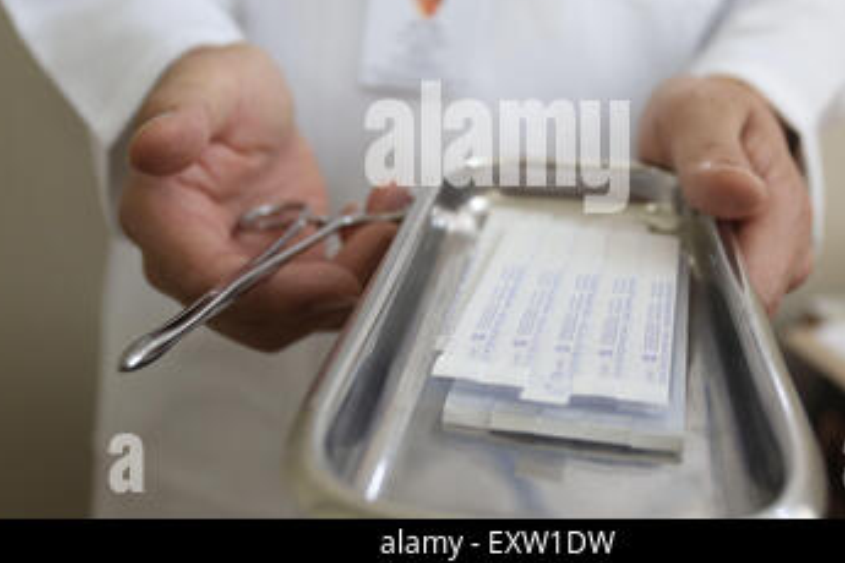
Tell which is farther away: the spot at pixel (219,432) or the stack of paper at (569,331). The spot at pixel (219,432), it's more distant.
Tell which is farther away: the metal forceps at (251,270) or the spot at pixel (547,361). The metal forceps at (251,270), it's more distant.
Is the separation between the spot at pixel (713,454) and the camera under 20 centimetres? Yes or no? no
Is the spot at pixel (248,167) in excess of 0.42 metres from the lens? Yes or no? yes
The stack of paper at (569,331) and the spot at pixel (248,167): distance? The distance is about 22.8 centimetres.
